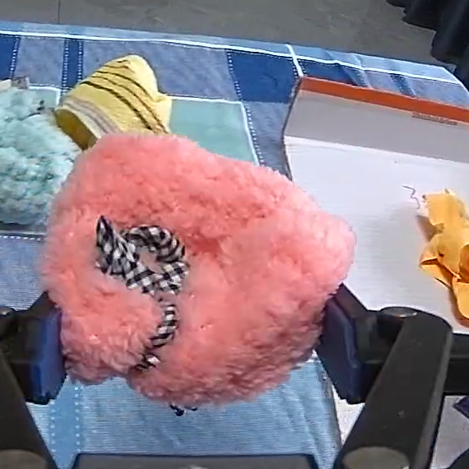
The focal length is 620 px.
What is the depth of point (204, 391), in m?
0.113
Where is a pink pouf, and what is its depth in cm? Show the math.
Position in the image: (192, 281)
Opposite edges: (46, 230), (322, 327)
Apparent span = sqrt((322 - 46)^2 + (327 - 230)^2) = 293 px
Physical span: about 5.8 cm
Distance = focal length * physical span / apparent span = 620 * 5.8 / 293 = 12.3 cm
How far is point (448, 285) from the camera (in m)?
0.325
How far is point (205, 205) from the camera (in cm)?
12.3
